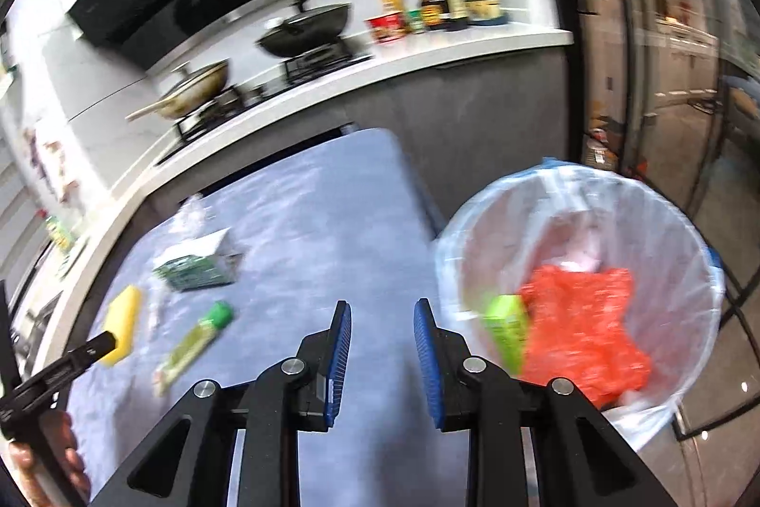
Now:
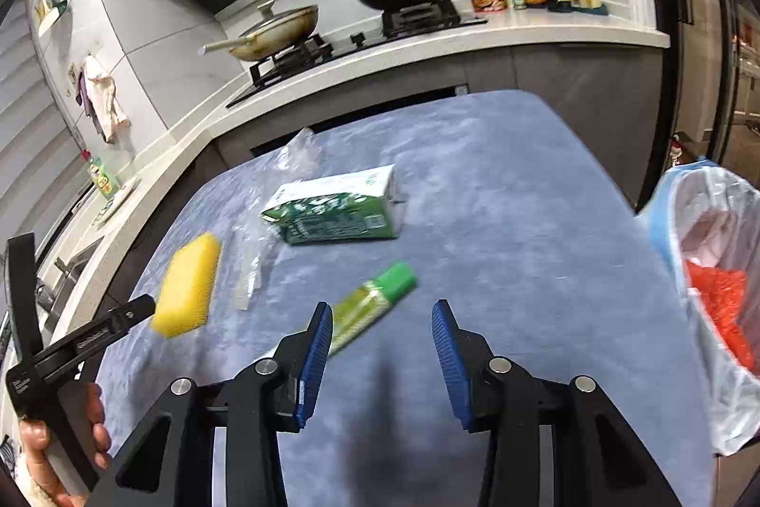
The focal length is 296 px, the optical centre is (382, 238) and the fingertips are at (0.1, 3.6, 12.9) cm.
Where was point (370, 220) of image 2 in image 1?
[210, 272]
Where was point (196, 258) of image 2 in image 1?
[125, 305]
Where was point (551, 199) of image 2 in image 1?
[346, 237]
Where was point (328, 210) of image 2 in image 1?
[184, 268]
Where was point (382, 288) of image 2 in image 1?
[209, 321]
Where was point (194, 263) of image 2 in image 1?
[124, 309]
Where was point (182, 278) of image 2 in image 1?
[116, 321]
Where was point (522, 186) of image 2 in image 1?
[325, 230]
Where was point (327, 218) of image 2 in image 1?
[187, 272]
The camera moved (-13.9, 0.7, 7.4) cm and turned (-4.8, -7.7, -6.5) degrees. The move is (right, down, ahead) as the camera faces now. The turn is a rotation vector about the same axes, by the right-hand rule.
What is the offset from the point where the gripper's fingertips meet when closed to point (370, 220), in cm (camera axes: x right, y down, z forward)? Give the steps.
Match in image 1: (210, 272)
Lens distortion: too large to triangulate
Depth: about 23.0 cm
Right of the camera = (x - centre x) * depth / focal length = (370 - 382) * 23.0 / 296 = -0.9 cm
Down from the camera = (y - centre y) * depth / focal length = (220 - 238) * 23.0 / 296 = -1.4 cm
Offset = (right, down, depth) - fingertips = (-0.9, -1.4, 23.0) - (0.1, 3.6, 12.9) = (-1.0, -5.0, 10.1) cm
If I closed now, would that point be between the fingertips? no
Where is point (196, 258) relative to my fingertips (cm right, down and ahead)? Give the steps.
Match in image 1: (125, 305)
Lens distortion: too large to triangulate
Depth: about 28.6 cm
Right of the camera: about -21.0 cm
Down from the camera: about 2.3 cm
Offset = (right, down, depth) - fingertips = (-21.0, 2.3, 28.6) - (0.1, 3.6, 12.9) = (-21.1, -1.3, 15.7) cm
If I closed now, would that point be between the fingertips? no
